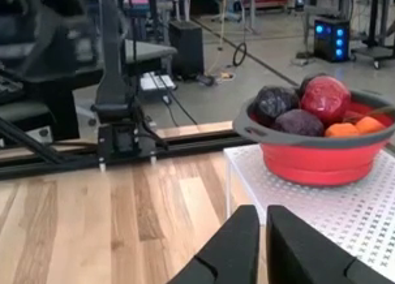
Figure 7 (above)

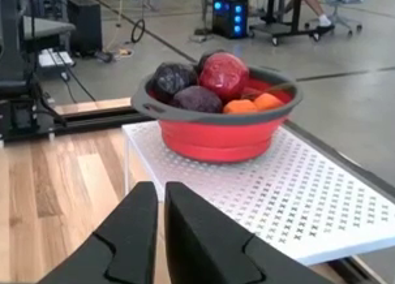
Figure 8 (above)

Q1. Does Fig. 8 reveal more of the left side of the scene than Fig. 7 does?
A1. no

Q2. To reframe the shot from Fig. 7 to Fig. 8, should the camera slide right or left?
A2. right

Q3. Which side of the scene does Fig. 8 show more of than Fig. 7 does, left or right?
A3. right

